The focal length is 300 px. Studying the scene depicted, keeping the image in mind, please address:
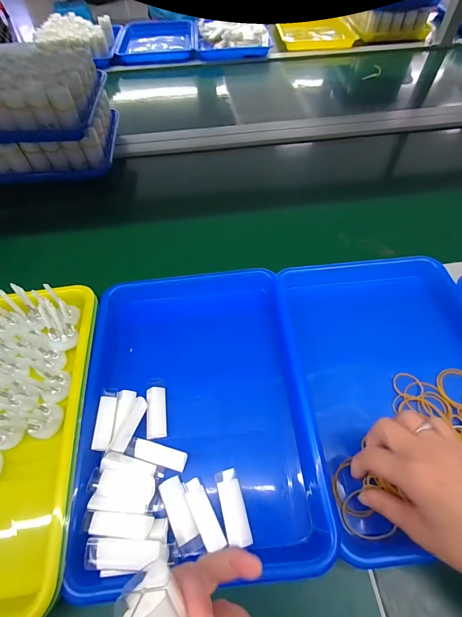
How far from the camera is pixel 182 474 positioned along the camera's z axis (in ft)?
1.019

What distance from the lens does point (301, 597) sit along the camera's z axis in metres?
0.269

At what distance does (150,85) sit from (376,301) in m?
1.100

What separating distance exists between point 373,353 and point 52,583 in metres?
0.431

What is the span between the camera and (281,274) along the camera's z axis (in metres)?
0.422

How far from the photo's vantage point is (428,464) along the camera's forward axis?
0.231m

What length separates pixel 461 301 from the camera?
0.399 metres

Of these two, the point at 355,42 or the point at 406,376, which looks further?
the point at 355,42

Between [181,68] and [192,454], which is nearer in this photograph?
[192,454]

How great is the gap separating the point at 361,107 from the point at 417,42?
0.244 meters

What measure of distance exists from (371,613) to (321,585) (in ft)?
0.142

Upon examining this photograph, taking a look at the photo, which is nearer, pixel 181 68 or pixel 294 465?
pixel 294 465

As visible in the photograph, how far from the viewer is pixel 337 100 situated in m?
1.228

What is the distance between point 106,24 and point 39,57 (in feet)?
2.153

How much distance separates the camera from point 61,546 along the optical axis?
25.5 cm

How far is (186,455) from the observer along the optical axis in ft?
1.041

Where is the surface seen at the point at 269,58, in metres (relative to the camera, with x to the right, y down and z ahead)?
(0.136, -0.881, 1.051)

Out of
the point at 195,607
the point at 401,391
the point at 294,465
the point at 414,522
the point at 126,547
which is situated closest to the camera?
the point at 195,607

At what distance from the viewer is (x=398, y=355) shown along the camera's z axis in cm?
42.6

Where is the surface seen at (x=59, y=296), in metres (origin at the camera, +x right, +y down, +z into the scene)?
(-0.221, -0.016, 0.384)

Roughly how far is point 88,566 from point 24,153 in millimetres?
691

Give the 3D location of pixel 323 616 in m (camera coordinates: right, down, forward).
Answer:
(0.082, 0.272, 0.263)

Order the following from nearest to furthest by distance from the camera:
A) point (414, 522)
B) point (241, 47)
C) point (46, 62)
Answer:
point (414, 522) < point (46, 62) < point (241, 47)
